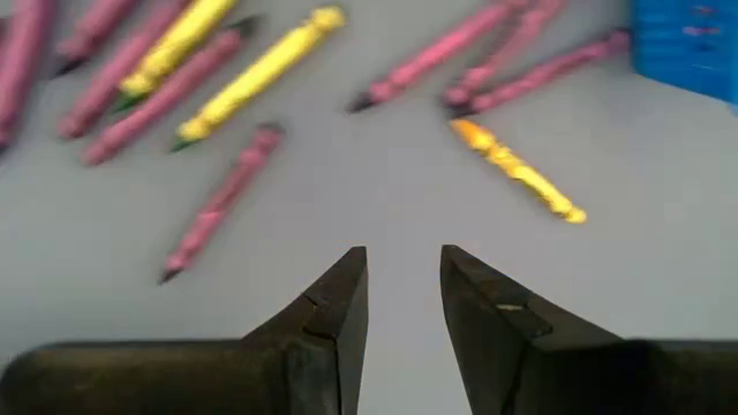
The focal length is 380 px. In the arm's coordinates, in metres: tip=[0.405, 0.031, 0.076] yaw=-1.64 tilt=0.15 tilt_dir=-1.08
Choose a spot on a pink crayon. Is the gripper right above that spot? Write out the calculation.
Pink crayon: pixel (219, 202)
Spot straight below the gripper: (368, 199)
Gap right in the picture ≈ -0.068 m
Gap up in the picture ≈ 0.003 m
Picture right, in the arm's axes = (cos(yaw), sin(yaw)) = (cos(-1.64), sin(-1.64)) = (-0.069, -0.998)
Picture up, in the arm's axes = (-sin(yaw), cos(yaw)) = (0.998, -0.069)
Move = gap right · picture right + gap up · picture up = -0.068 · (-0.069, -0.998) + 0.003 · (0.998, -0.069) = (0.008, 0.068) m
Target = tip + move = (0.405, 0.031) + (0.008, 0.068) = (0.413, 0.099) m
Distance to move = √(0.008² + 0.068²) = 0.068 m
Lined up (within 0.02 m)? 0.068 ≥ 0.02, so no
